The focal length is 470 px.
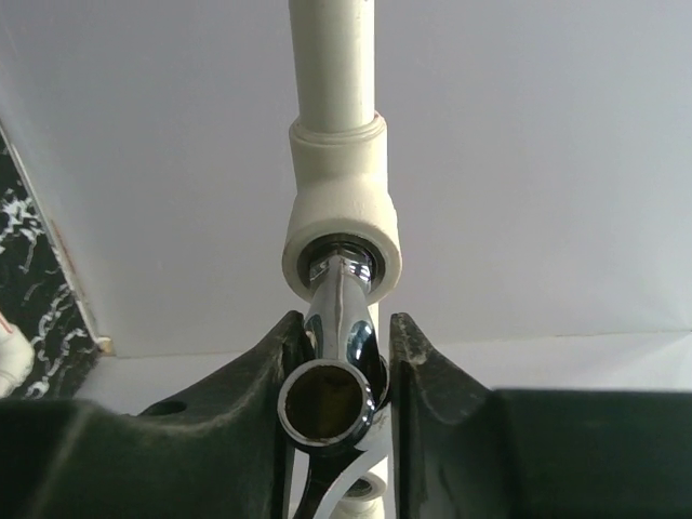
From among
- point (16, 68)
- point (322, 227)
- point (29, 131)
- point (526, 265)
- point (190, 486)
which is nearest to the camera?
point (190, 486)

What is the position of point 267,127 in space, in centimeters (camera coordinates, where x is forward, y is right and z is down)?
(58.3, -9.5, -16.3)

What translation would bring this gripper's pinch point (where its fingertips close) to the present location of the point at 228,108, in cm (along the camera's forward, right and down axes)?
(42.0, -14.0, -20.0)

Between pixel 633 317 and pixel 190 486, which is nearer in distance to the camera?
pixel 190 486

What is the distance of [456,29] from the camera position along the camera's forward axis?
0.523 m

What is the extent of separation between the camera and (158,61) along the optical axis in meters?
0.537

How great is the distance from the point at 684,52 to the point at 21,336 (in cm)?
81.2

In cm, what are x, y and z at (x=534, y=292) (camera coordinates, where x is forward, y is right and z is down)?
(71.7, 29.6, 5.1)

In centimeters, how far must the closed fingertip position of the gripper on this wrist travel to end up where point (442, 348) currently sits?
64.9

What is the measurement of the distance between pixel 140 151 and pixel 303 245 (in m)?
0.526

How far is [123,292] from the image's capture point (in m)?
0.710

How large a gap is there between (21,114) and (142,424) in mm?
648

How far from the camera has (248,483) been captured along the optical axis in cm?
6.9

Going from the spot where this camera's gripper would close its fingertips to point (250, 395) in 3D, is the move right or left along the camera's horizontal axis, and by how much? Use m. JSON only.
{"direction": "left", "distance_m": 0.017}

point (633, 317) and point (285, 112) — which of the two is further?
point (633, 317)

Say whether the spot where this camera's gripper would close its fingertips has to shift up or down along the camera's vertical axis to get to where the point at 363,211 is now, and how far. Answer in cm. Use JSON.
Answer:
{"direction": "up", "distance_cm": 3.4}

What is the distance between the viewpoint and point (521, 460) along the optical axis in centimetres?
3.0

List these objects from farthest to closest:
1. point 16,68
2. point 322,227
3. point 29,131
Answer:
point 29,131 → point 16,68 → point 322,227

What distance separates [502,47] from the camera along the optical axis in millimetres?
532

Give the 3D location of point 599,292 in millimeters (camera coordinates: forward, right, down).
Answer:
(718, 402, 52)

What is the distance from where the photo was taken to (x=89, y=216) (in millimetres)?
640

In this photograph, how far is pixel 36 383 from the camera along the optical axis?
57.5cm

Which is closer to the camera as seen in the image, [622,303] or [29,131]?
[29,131]

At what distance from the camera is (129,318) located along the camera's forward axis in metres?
0.734

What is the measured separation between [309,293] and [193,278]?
58.6 centimetres

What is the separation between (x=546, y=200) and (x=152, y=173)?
1.718ft

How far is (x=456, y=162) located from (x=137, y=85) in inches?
15.52
